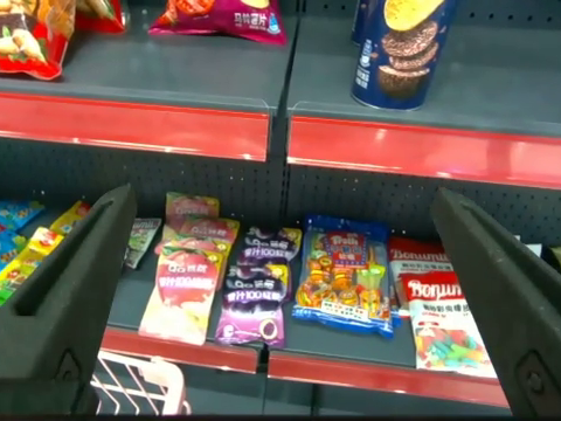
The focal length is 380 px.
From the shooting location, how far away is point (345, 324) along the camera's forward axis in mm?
608

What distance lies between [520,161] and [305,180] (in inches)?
17.10

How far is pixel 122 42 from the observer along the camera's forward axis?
0.437 meters

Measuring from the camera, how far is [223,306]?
0.623 m

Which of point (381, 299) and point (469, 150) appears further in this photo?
point (381, 299)

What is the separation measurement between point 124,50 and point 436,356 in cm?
60.3

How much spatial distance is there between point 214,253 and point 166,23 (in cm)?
37.3

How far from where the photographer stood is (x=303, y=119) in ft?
1.053

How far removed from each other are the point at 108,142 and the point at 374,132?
23.3 cm

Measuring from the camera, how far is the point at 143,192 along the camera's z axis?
2.575 feet

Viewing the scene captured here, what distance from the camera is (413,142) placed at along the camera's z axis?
32.1 cm

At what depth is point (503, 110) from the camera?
0.343m

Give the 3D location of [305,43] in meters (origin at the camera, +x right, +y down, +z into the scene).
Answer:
(0.030, -0.196, 0.457)

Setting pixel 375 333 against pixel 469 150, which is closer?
pixel 469 150

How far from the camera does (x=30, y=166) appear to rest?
773 millimetres

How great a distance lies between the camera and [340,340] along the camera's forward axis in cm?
60.6

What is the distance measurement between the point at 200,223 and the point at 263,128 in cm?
45.0

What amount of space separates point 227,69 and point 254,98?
85 millimetres

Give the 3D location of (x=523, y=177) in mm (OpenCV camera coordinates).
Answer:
(198, -27, 323)

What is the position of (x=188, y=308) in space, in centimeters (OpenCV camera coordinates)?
(-14.8, 15.8, 61.2)

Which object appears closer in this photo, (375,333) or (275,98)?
(275,98)
